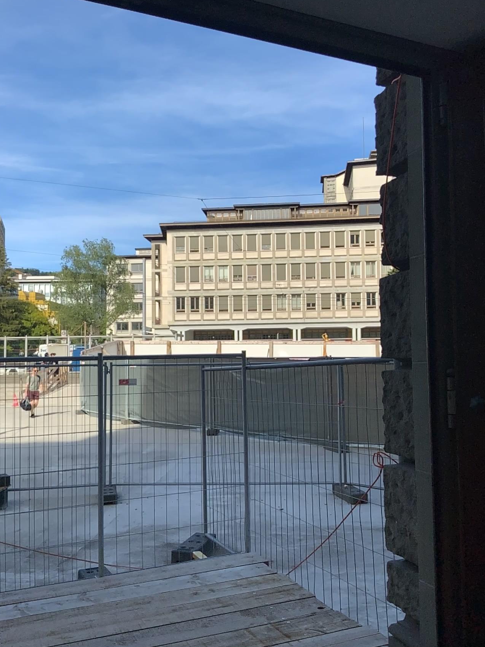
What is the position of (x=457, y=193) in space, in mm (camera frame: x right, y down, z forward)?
(840, -507, 2367)

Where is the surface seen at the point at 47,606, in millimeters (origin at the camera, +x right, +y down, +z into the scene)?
(-1334, 1938, 4155)

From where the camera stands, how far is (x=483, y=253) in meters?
2.26

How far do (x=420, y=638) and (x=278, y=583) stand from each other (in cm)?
216

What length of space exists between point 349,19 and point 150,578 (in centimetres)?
422

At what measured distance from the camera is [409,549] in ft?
9.94

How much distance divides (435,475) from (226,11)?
6.21 ft

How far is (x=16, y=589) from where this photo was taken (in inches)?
178

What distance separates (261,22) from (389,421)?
2.04 metres

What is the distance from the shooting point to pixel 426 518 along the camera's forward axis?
7.98 feet

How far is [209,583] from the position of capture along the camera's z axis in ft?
15.0

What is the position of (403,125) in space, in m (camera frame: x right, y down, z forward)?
(0.77, -0.95, 2.92)

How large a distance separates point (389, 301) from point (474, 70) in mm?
1226

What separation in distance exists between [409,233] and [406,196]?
197 millimetres

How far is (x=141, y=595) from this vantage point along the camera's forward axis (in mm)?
4341

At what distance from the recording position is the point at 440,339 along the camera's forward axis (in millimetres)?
2408

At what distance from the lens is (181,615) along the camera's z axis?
396cm

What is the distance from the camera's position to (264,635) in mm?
3667
